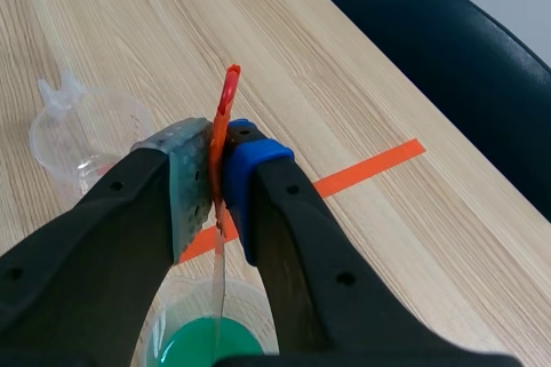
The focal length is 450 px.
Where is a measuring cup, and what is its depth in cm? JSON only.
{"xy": [86, 128], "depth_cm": 42.1}
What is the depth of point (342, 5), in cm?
66.9
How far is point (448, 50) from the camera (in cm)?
57.7
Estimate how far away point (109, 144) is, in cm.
44.3
